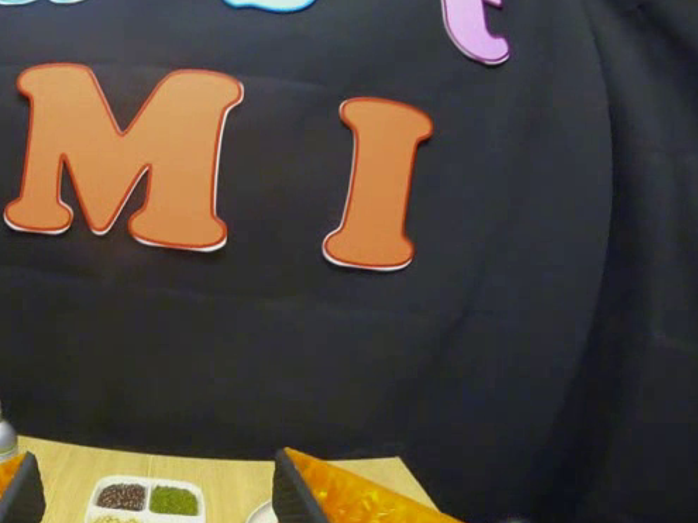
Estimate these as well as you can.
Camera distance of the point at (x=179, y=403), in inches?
~27.6 inches
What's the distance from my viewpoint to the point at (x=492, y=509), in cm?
~92.9 centimeters
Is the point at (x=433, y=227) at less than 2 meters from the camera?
yes
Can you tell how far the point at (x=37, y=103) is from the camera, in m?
~0.563 meters
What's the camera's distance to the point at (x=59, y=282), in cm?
~62.0 centimeters
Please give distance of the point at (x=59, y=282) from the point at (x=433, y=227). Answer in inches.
~24.6 inches
